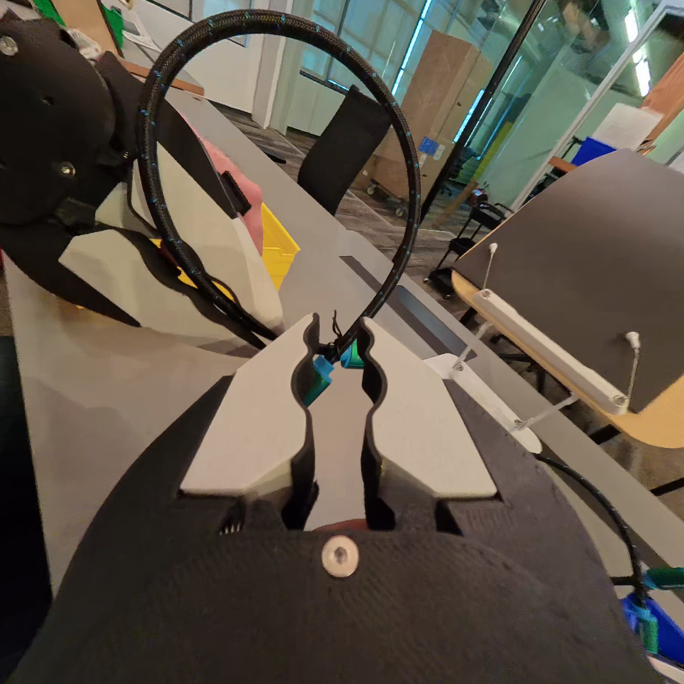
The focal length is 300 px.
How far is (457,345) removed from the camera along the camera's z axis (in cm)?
66.1

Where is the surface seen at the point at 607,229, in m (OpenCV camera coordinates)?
(0.377, -0.159, 0.436)

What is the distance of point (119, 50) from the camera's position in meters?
0.967

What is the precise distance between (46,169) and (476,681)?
18.8 cm

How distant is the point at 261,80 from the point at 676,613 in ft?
19.157

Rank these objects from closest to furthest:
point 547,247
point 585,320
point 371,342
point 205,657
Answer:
point 205,657 → point 371,342 → point 585,320 → point 547,247

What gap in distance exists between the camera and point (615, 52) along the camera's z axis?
3238mm

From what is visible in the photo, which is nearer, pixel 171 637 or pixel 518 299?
pixel 171 637

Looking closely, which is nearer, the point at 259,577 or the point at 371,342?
the point at 259,577

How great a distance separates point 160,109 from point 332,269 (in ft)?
1.936

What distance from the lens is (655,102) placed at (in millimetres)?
1866

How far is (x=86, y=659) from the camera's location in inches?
1.50

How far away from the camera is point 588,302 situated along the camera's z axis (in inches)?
15.63

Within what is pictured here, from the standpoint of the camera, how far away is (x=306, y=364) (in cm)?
10.2

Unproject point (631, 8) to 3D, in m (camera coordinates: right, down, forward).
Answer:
(2.692, -3.092, 2.903)

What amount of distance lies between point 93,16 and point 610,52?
471.7 cm

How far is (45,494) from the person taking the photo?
9.13 inches

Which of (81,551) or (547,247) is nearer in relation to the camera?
(81,551)

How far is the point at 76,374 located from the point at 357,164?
115.8cm

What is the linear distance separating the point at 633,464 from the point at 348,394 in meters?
2.406

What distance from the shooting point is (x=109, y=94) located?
115mm

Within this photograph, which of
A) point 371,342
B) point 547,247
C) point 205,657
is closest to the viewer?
point 205,657

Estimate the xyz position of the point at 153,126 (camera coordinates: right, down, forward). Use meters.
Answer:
(-0.068, -0.078, 0.112)
